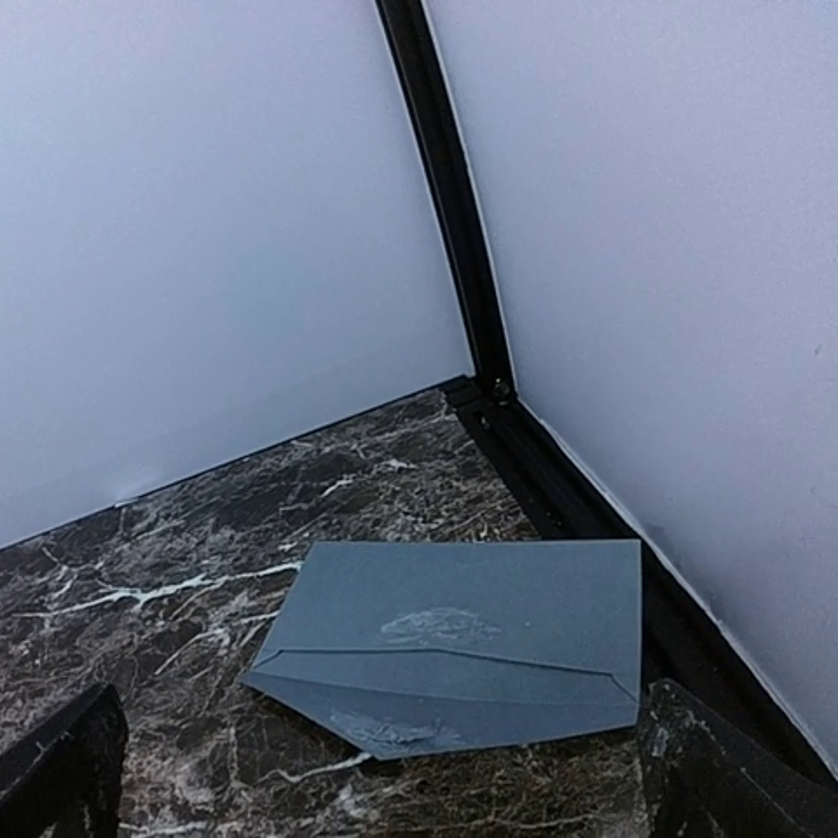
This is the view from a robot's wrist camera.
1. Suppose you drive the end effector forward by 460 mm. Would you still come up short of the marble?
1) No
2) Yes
1
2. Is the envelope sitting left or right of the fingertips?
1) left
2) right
2
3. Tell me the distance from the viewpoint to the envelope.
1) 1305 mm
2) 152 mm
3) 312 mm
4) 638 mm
3
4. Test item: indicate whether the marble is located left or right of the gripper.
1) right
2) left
2
